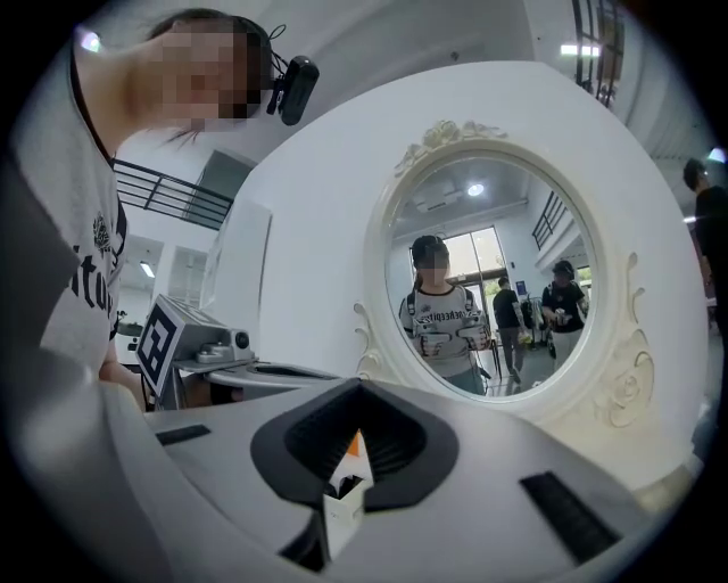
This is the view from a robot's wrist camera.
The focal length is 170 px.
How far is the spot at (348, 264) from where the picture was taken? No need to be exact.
about 49 cm
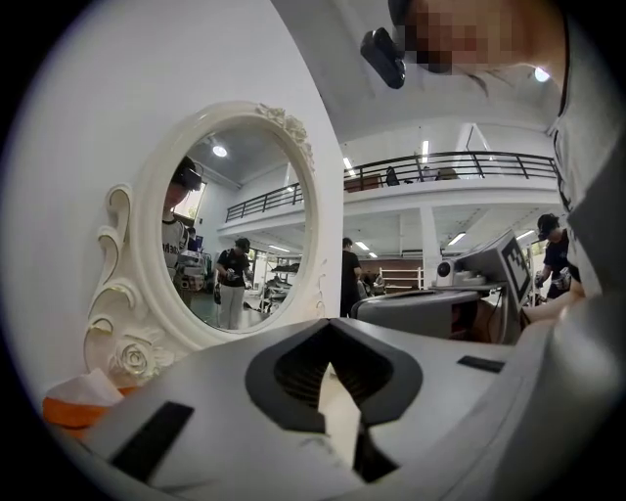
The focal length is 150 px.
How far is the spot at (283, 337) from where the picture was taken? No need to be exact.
about 8 cm
